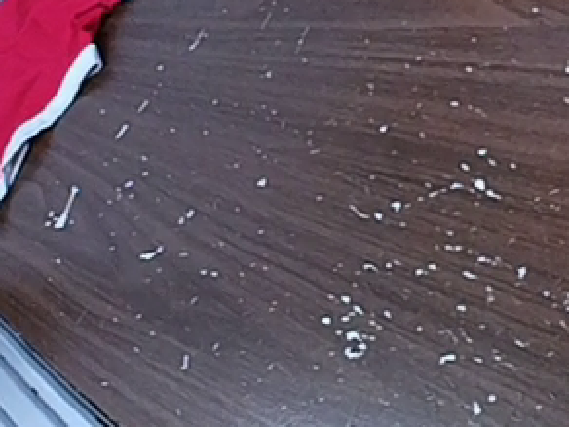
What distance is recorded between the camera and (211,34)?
0.42 metres

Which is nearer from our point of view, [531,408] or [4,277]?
[531,408]

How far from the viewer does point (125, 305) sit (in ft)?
1.24

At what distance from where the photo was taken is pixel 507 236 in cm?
25.5

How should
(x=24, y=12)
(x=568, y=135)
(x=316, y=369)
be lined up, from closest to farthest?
1. (x=568, y=135)
2. (x=316, y=369)
3. (x=24, y=12)

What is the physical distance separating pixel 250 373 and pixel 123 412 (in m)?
0.09

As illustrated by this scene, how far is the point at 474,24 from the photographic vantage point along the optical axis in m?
0.30

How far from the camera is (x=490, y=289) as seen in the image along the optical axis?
9.95 inches

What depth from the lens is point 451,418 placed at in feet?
0.80

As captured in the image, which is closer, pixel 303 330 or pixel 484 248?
pixel 484 248

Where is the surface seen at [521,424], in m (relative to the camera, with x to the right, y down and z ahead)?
(0.086, 0.079, 0.227)

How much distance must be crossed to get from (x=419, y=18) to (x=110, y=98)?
0.806 ft

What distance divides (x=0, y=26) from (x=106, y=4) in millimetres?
140

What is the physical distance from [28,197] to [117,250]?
0.14 meters

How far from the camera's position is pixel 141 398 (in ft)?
1.14

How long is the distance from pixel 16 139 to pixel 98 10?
0.12 m

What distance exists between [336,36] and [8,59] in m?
0.34

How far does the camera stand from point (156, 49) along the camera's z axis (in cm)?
45.6

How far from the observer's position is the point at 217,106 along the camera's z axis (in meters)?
0.39

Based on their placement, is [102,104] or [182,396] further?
[102,104]

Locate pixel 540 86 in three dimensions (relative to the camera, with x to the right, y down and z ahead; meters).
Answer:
(0.111, -0.055, 0.269)

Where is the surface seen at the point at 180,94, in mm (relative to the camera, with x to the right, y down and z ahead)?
(-68, -75, 418)

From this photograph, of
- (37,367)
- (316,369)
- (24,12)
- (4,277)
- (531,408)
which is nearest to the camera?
(531,408)
